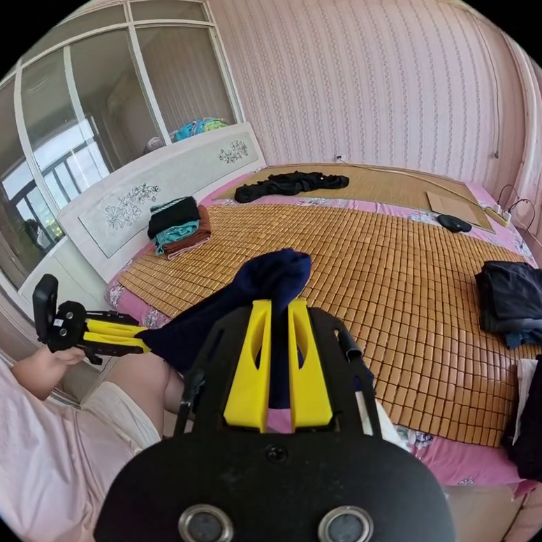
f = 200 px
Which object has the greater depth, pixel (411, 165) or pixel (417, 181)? Pixel (411, 165).
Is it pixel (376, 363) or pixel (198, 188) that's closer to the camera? Pixel (376, 363).
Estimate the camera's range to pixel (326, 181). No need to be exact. Approx. 1.3 m.
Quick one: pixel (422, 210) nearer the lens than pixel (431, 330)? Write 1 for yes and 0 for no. 0
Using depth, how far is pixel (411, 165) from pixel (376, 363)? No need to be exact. Approx. 1.9 m.
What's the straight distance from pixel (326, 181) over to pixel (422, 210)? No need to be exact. Approx. 0.7 m.
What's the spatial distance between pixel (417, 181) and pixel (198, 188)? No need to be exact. Approx. 1.8 m.
